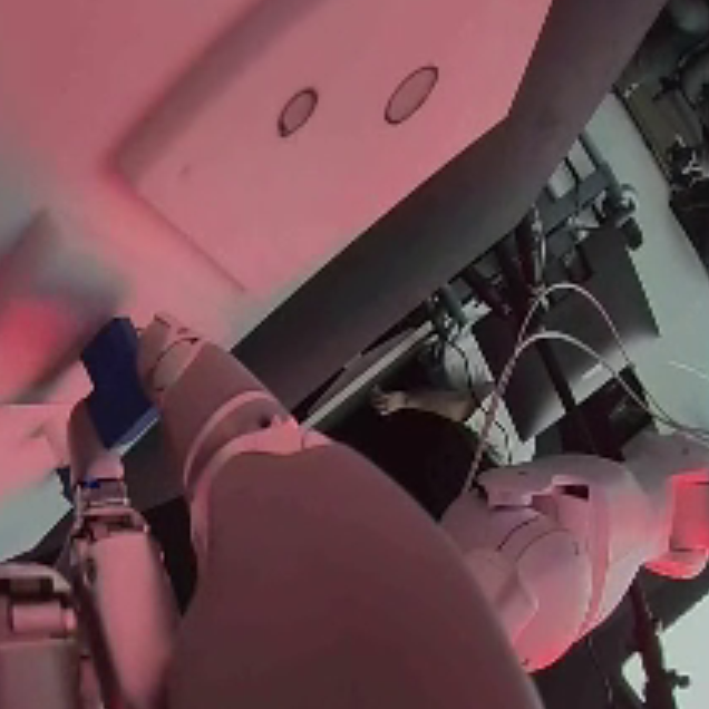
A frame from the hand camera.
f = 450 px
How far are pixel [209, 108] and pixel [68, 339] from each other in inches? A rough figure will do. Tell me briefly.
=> ~3 inches
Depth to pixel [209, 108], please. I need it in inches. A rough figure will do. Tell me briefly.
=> 4 inches from the camera.
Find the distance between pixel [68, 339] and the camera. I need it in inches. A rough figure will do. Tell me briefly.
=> Approximately 4 inches.
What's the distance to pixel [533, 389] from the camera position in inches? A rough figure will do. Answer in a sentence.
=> The camera is 57 inches from pixel [533, 389].
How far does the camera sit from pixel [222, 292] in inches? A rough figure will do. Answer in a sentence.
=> I'd estimate 7 inches.
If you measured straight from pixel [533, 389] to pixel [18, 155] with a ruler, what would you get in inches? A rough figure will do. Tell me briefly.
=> Estimated: 60 inches.
